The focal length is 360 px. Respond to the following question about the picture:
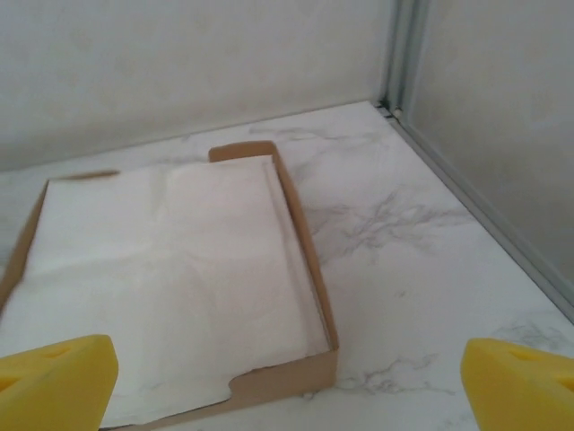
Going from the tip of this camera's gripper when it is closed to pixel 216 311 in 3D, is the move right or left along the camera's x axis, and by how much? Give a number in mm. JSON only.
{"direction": "left", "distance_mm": 46}

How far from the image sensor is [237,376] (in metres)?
0.199

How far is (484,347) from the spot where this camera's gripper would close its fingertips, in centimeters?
4.8

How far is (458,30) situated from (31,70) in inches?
18.29

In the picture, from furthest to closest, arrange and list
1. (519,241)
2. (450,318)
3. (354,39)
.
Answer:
1. (354,39)
2. (519,241)
3. (450,318)

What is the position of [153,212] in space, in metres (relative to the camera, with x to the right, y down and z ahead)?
(-0.110, -0.005, 0.292)

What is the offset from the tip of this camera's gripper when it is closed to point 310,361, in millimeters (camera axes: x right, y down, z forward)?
(12, 42, 99)

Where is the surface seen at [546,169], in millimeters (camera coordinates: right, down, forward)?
(229, -43, 310)

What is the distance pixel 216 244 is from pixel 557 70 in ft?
0.999

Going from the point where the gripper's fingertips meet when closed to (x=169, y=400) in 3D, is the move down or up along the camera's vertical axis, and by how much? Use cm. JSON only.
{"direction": "down", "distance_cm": 6.6}

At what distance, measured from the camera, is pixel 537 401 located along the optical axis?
0.220ft

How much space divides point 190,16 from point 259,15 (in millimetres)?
78

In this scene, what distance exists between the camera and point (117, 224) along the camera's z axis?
0.283m

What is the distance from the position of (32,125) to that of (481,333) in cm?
51.5

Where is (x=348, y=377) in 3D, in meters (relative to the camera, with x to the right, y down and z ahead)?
(0.041, 0.106, 0.235)

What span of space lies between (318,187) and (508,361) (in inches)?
11.79

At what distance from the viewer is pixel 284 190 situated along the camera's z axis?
0.308m

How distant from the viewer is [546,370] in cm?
7.1

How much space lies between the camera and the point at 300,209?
10.71 inches

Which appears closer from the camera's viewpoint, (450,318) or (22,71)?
(450,318)

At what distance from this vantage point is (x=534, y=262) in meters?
0.289

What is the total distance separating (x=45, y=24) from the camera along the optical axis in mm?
357

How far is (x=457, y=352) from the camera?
24.2 cm

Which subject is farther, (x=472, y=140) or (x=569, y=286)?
(x=472, y=140)

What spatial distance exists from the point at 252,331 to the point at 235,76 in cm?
34.1

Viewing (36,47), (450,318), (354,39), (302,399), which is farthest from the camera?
(354,39)

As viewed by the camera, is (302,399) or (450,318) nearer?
(302,399)
